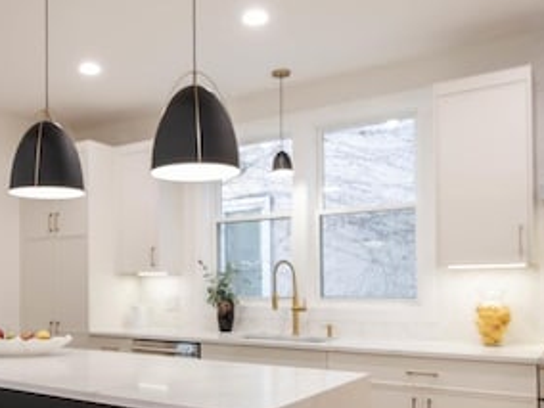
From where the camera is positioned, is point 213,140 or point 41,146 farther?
point 41,146

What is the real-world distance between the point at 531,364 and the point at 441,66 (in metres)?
1.99

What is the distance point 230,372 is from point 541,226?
7.07 feet

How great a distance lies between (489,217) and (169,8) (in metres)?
2.14

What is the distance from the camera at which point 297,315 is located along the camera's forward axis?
4338 mm

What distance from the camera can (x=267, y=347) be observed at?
148 inches

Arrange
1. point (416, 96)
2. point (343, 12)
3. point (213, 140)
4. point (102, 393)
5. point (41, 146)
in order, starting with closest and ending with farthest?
point (102, 393) < point (213, 140) < point (41, 146) < point (343, 12) < point (416, 96)

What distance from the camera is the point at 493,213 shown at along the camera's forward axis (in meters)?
3.57

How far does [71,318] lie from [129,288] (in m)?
0.58

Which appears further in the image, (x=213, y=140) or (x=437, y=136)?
(x=437, y=136)

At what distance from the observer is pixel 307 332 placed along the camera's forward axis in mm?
4312

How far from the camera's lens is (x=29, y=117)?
5.22 metres

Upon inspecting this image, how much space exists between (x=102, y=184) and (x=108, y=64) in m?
1.07

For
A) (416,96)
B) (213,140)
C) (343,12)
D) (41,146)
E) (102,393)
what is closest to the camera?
(102,393)

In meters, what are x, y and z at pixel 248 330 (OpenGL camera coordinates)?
(-0.20, -0.99, -4.55)

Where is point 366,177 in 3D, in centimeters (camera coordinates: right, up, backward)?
(64, 17, -436)

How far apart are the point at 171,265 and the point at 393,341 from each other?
1917mm

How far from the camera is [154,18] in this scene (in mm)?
3458

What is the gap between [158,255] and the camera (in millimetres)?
4715

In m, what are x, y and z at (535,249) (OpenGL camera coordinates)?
(1.44, -0.27, -3.51)

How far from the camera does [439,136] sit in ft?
12.3

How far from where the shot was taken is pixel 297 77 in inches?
175

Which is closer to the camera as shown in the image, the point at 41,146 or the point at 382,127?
the point at 41,146
